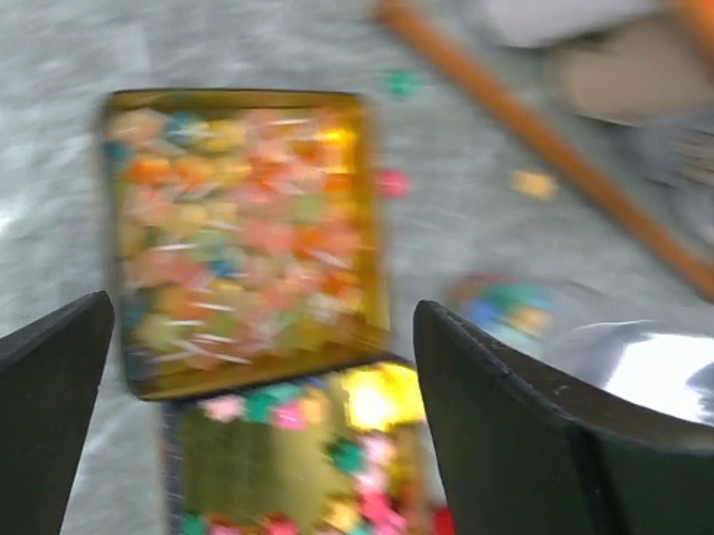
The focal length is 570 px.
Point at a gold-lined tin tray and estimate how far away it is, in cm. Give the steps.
Location: (247, 246)
Edge pixels: (234, 91), (259, 380)
Size in the image = √((259 − 234)² + (380 − 91)²) = 290 px
Physical size ≈ 17.7 cm
Depth = focal length × physical size ÷ size in the image = 570 × 17.7 ÷ 290 = 34.8 cm
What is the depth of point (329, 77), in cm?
41.1
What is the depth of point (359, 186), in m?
0.38
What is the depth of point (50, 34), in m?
0.34
